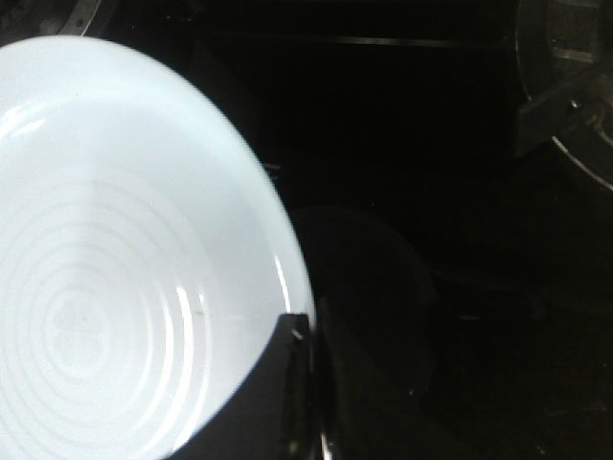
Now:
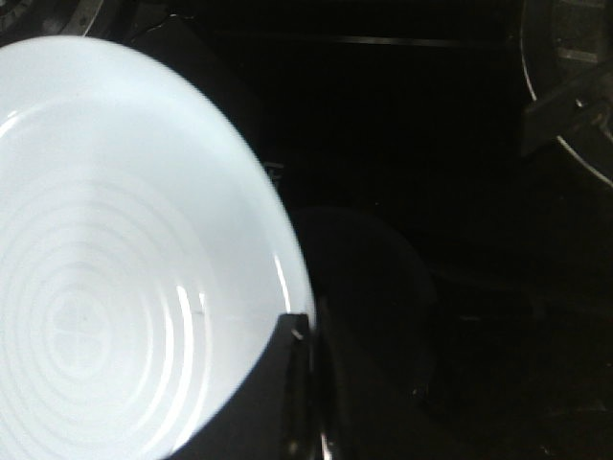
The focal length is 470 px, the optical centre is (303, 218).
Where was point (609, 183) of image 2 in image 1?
[604, 183]
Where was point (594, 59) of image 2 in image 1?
[589, 59]
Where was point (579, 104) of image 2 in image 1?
[574, 105]
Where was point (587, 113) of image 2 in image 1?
[582, 114]
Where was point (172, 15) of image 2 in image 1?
[169, 17]
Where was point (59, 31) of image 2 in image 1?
[57, 32]
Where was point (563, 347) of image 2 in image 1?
[558, 347]
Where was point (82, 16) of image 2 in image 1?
[79, 18]
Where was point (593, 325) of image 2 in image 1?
[588, 325]
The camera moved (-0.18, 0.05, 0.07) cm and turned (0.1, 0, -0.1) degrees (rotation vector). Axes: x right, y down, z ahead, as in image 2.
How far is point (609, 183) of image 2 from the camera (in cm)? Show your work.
Match in image 1: (604, 183)
Lens distortion: small
Corrected for the turn = (604, 183) rotated by (-0.1, 0, 0.1) degrees = (604, 184)
Shift in x = 604 − 609 = -5 px, too small to triangulate
Depth by eye ≈ 19.5 cm
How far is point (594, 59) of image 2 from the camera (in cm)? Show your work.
Match in image 1: (589, 59)
Lens distortion: small
Corrected for the turn = (589, 59) rotated by (-0.1, 0, 0.1) degrees = (589, 60)
Shift in x = 589 − 594 = -5 px, too small to triangulate
Depth by eye ≈ 20.0 cm
